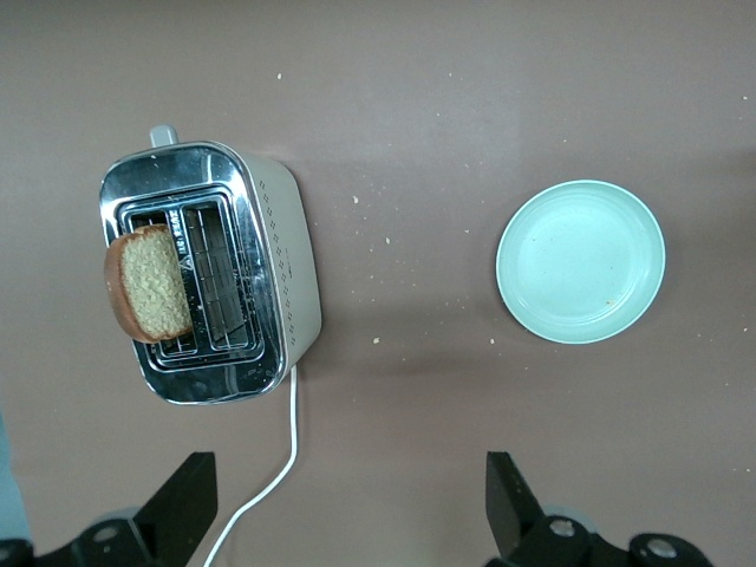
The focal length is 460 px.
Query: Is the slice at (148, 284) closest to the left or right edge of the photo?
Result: Left
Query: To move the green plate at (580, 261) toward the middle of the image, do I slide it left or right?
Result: Left
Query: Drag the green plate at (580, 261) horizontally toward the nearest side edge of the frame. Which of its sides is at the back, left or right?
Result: Left
